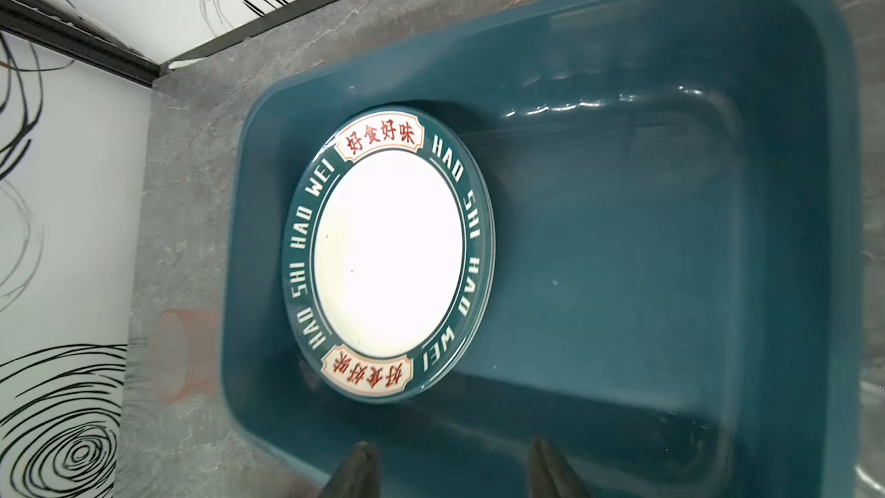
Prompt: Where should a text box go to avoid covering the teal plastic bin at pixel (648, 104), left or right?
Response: Left

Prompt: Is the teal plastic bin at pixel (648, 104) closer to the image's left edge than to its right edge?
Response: No

